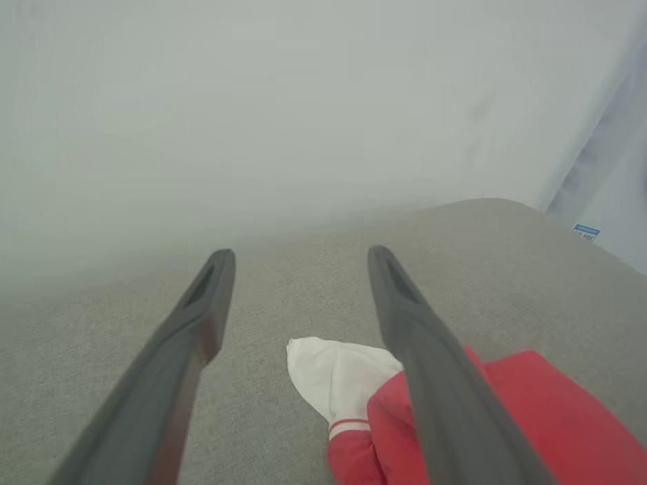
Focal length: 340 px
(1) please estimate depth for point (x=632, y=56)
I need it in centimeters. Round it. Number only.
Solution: 77
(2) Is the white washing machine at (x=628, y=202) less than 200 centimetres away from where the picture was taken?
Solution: Yes.
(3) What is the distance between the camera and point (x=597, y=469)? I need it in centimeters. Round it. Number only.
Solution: 19
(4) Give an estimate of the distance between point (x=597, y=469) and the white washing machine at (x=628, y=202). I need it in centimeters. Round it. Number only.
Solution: 100
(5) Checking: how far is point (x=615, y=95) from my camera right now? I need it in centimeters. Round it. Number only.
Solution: 84
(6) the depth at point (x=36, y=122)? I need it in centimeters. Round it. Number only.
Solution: 36
